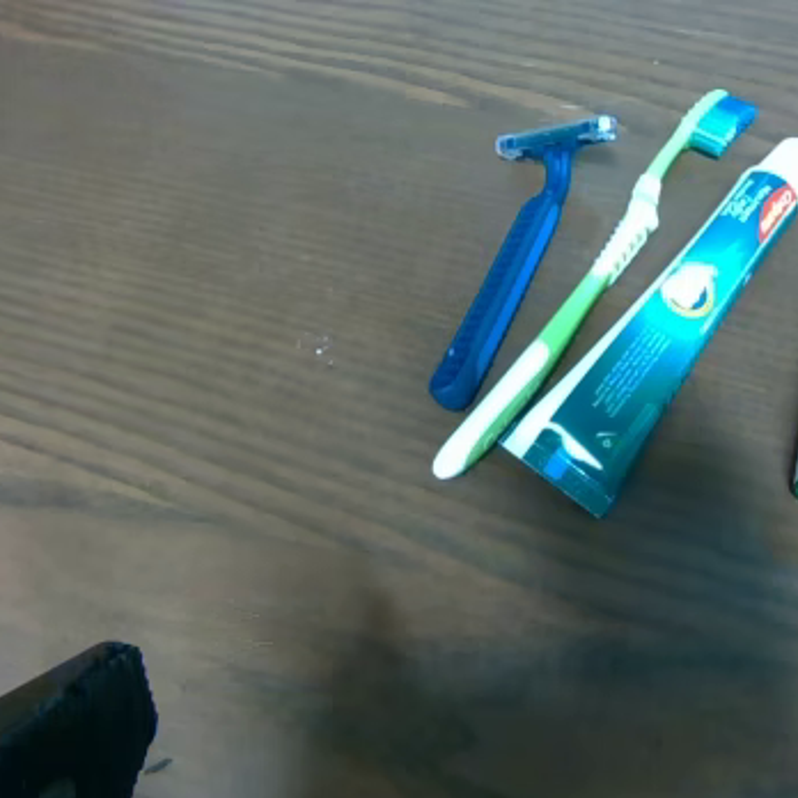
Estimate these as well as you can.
Suppose a light puff of air blows the toothpaste tube at x=579, y=436 slightly toward the camera's left. Do the toothpaste tube at x=579, y=436 and the green-and-white toothbrush at x=721, y=115 end up closer together or further apart? Return JSON. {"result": "further apart"}
If you swept your eyes down from the top edge of the picture, which of the toothpaste tube at x=579, y=436 or the blue razor at x=549, y=145 would you come to first? Return JSON. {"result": "the blue razor"}
For someone standing behind the camera and facing the same way, is the green-and-white toothbrush at x=721, y=115 to their right or left of the blue razor at x=549, y=145? Return JSON. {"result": "right"}
With a gradient filter shading the lower part of the frame, which of the blue razor at x=549, y=145 or the toothpaste tube at x=579, y=436 receives heavier shading? Return JSON. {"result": "the toothpaste tube"}
